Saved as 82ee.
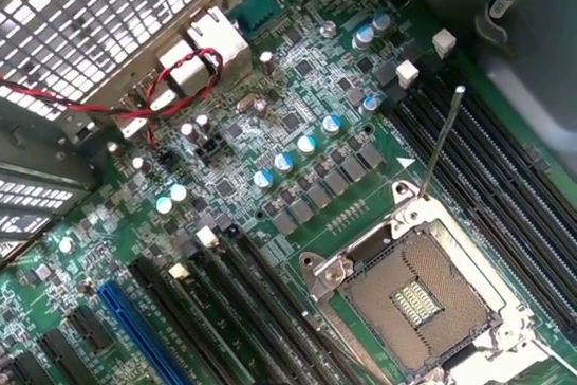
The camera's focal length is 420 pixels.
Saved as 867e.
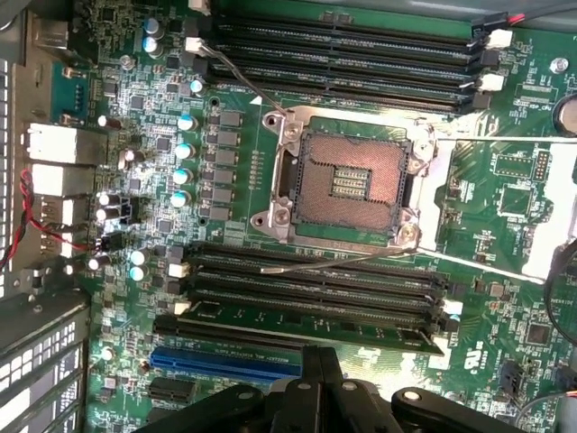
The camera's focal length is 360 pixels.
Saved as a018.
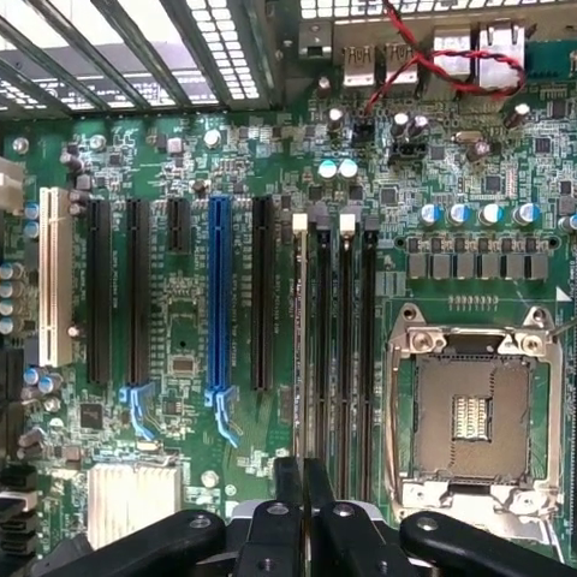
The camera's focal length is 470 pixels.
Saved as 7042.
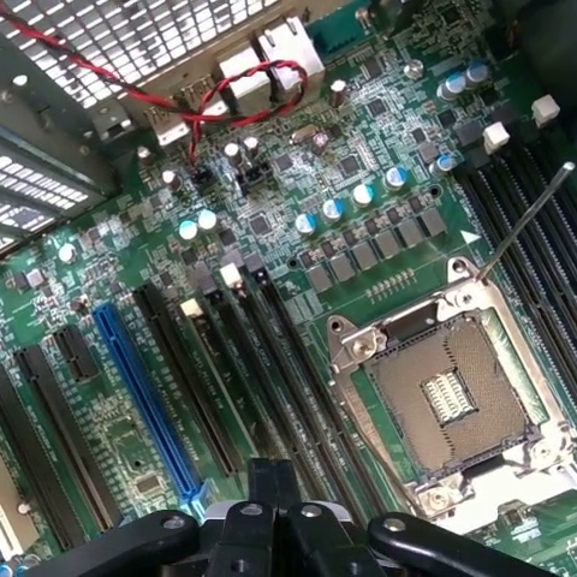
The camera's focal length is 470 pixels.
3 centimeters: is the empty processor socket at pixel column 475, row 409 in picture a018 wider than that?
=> Yes.
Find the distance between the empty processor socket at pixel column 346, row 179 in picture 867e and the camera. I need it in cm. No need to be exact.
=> 20 centimeters.
